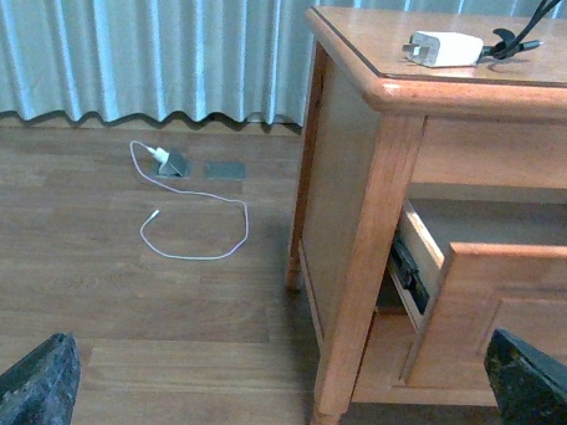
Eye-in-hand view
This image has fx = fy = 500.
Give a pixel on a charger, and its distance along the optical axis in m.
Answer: (440, 50), 0.399 meters
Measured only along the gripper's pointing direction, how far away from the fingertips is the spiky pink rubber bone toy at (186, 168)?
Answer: The camera can't see the spiky pink rubber bone toy from here.
